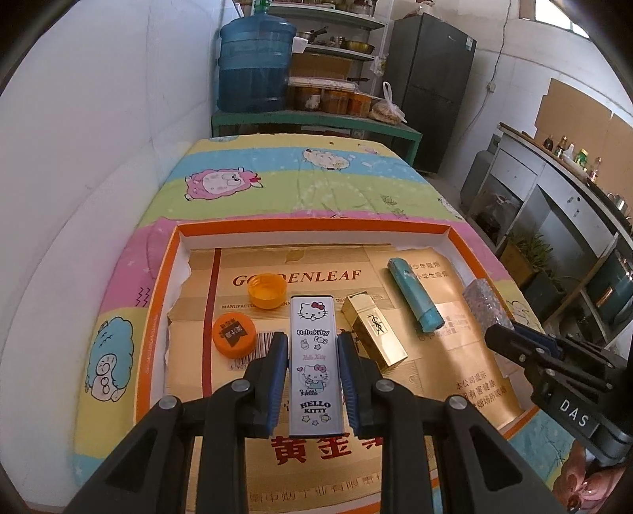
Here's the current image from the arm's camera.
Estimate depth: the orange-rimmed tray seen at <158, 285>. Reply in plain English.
About 0.151 m from the camera.

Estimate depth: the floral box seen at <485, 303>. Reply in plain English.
About 0.149 m from the camera.

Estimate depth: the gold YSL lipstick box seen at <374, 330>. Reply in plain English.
About 0.160 m from the camera.

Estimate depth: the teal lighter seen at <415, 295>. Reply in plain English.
About 0.195 m from the camera.

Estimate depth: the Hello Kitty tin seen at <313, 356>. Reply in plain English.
About 0.117 m from the camera.

